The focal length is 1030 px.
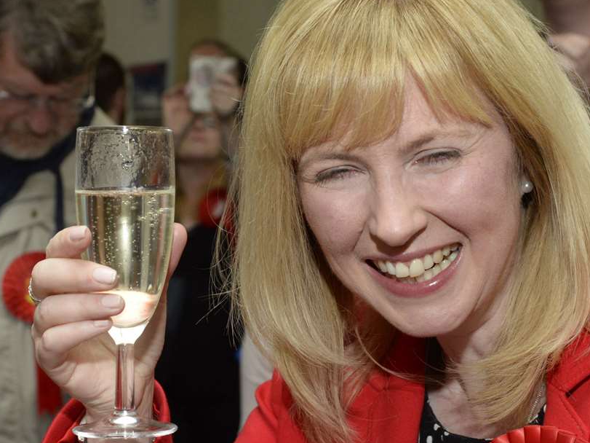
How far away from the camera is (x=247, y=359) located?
2132 millimetres

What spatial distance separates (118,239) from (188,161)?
2236 millimetres

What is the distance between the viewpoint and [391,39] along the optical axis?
1.32 metres

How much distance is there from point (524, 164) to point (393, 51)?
0.26m

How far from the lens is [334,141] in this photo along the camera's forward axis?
1.33m

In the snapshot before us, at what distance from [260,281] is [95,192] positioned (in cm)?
49

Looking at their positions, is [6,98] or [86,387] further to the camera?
[6,98]

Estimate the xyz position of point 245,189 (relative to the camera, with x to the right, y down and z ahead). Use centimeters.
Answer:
(-7, -5, 154)

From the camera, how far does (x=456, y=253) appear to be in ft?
4.48

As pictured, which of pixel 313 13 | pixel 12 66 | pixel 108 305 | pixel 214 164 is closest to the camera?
pixel 108 305

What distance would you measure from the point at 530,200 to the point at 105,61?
3.14 meters

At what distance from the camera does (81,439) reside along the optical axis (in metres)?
1.28

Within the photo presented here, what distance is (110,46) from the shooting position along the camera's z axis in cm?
658

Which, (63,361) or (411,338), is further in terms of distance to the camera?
(411,338)

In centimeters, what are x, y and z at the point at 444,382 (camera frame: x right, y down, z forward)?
(23, 24, 155)

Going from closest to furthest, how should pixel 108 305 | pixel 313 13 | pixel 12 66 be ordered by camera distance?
pixel 108 305
pixel 313 13
pixel 12 66

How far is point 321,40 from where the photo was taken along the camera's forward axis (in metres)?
1.35

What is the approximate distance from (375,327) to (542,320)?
1.02 feet

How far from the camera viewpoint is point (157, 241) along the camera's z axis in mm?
1172

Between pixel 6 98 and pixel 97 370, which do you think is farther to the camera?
pixel 6 98

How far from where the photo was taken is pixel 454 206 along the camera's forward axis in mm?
1322

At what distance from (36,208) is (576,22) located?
5.29ft

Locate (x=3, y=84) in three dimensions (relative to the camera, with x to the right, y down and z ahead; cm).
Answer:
(-77, -36, 280)
